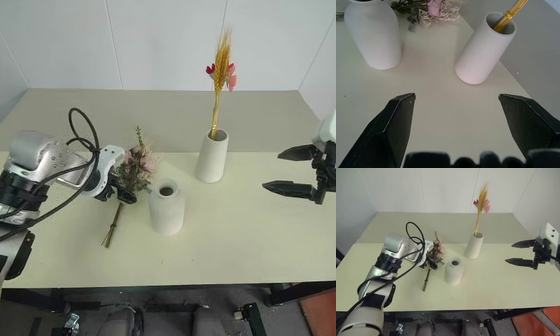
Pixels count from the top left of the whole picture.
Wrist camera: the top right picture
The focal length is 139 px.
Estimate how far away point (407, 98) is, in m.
0.087
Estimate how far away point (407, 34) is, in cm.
33.8
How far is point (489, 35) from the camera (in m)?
0.208
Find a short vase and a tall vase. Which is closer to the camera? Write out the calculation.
Short vase: pixel (373, 33), depth ≈ 20.1 cm
Tall vase: pixel (484, 49), depth ≈ 22.5 cm
Depths: 20.1 < 22.5
Answer: short vase
